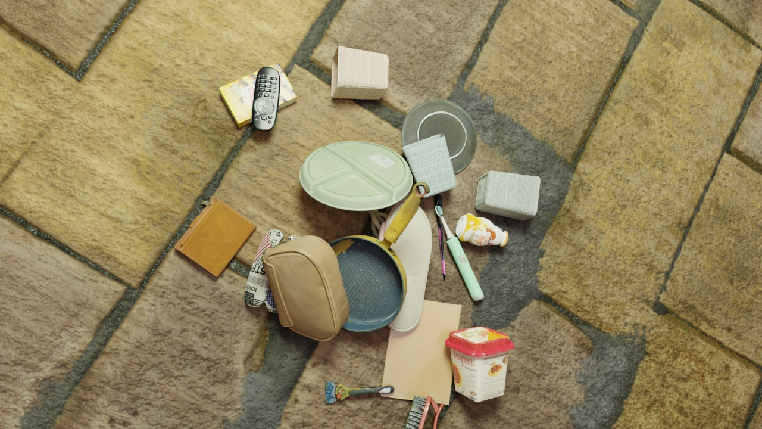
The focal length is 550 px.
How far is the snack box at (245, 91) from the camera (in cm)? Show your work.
Edge pixels: (227, 108), (288, 80)
Physical span ≈ 14.3 cm
Apparent span = √((288 - 227)² + (108 - 80)²) = 67 px
Distance = focal length · physical span / apparent span = 550 · 14.3 / 67 = 117.4 cm
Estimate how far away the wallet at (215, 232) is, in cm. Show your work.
Edge pixels: (235, 210), (196, 263)
Physical span ≈ 13.3 cm
Apparent span = √((235 - 196)² + (263 - 210)²) = 66 px
Distance = focal length · physical span / apparent span = 550 · 13.3 / 66 = 110.8 cm
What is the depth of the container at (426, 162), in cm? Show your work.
Edge pixels: (422, 139), (441, 192)
Physical span ≈ 11.9 cm
Apparent span = √((441 - 422)² + (192 - 139)²) = 56 px
Distance = focal length · physical span / apparent span = 550 · 11.9 / 56 = 116.9 cm
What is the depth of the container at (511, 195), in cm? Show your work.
Edge pixels: (476, 192), (538, 200)
Physical span ≈ 13.7 cm
Apparent span = √((538 - 476)² + (200 - 192)²) = 63 px
Distance = focal length · physical span / apparent span = 550 · 13.7 / 63 = 119.6 cm
